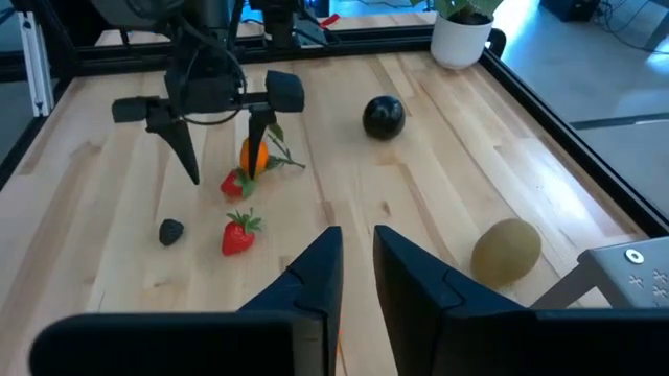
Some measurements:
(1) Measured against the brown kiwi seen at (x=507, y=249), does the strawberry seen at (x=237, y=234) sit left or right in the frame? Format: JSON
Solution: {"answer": "left"}
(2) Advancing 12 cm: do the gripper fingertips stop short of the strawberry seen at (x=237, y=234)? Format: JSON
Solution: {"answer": true}
